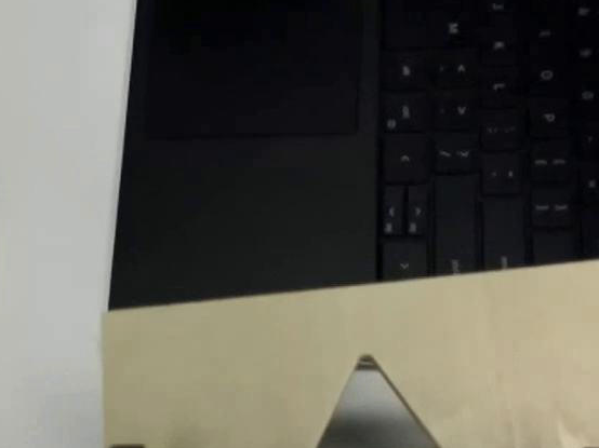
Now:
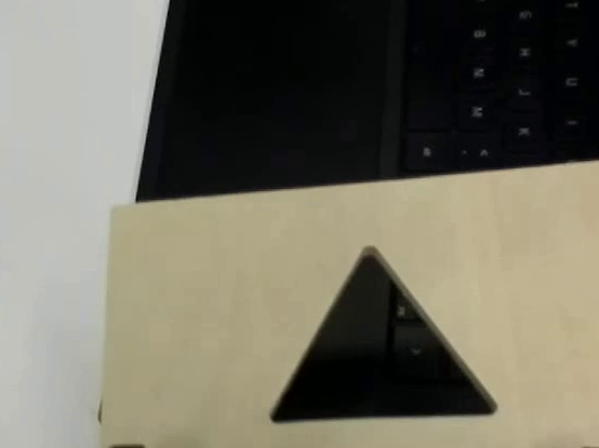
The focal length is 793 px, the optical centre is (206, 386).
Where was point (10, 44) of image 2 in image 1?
out of view
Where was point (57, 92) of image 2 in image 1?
[39, 30]
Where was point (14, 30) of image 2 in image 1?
out of view
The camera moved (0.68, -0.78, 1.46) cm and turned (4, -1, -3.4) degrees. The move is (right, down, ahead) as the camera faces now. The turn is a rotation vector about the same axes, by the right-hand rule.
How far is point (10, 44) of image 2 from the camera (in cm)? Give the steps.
Match in image 1: out of view, so can't triangulate
Depth: about 38.4 cm
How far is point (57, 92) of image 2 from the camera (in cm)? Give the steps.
Match in image 1: (39, 30)
Lens distortion: small
With the camera's turn undone = (39, 30) rotated by (-4, 1, 3.4) degrees = (77, 87)
Disparity in x = 77 - 57 = 20 px
Pixels from centre = 77 - 206 = -129 px
Depth = (focal length * move right - pixels from centre * move ahead) / disparity = (793 * 0.68 - (-129) * 1.46) / 20 = (539.24 - (-188.34)) / 20 = 727.58 / 20 = 36.4 cm
